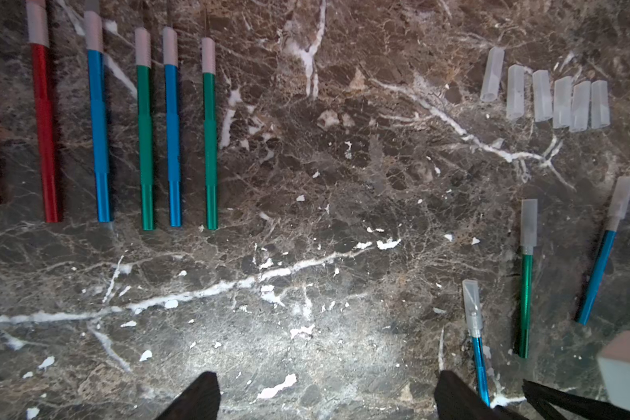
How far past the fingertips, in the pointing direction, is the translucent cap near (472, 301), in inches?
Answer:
~4.8 inches
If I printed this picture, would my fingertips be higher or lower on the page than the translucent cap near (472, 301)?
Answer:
lower
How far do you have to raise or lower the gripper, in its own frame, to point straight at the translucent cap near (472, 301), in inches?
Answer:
down by 2.6 inches
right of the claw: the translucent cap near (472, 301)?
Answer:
yes
